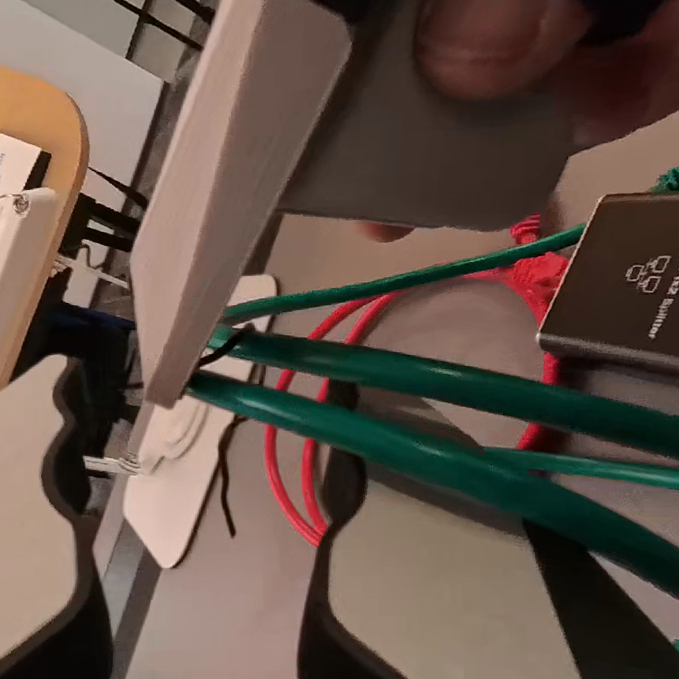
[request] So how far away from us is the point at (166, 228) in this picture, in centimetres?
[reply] 10 centimetres
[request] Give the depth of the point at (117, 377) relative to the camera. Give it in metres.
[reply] 1.89 metres
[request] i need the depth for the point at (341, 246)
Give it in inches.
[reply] 16 inches
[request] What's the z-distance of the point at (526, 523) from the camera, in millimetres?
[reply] 89 millimetres
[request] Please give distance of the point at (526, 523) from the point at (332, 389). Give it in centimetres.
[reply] 4 centimetres
